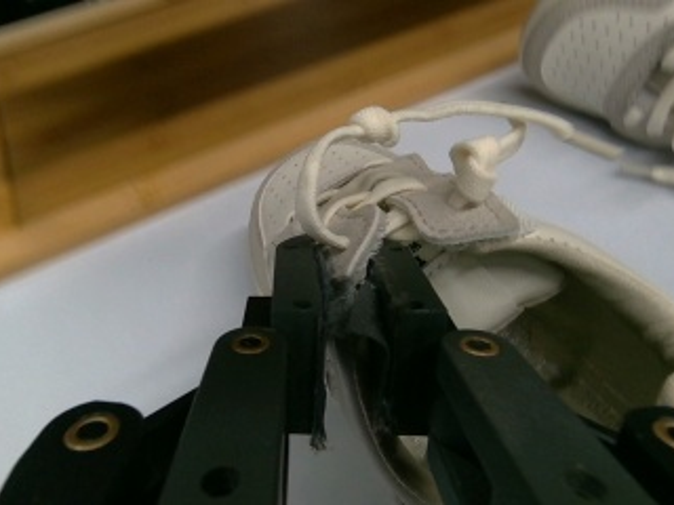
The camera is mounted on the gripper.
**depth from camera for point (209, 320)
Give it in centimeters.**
Somewhere near 18.4 cm.

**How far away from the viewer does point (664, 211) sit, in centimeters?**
Close to 21.6 cm.

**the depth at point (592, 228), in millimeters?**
I'd say 211 mm.

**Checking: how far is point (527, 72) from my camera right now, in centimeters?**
Around 24.7 cm.

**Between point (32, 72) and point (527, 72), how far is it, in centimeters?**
~30.7 cm

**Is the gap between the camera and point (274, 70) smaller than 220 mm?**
Nope

